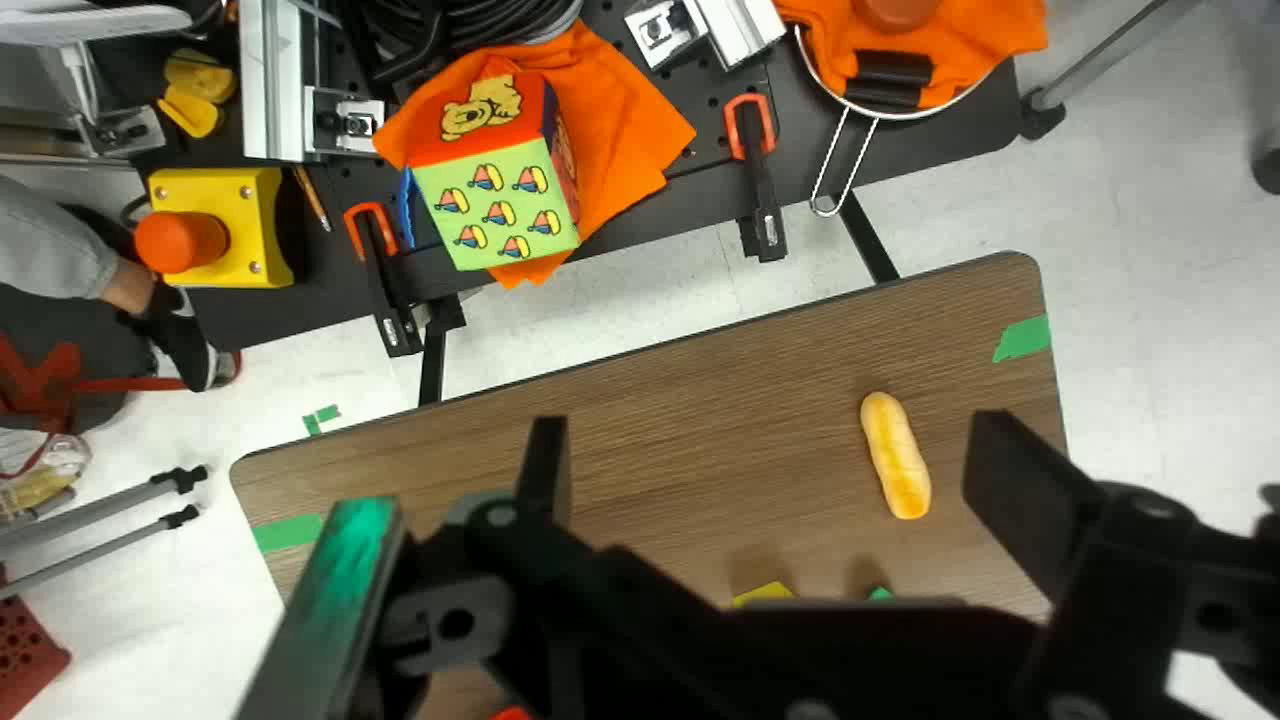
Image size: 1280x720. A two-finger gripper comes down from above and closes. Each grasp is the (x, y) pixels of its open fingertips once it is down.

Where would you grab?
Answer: [[857, 464], [926, 438]]

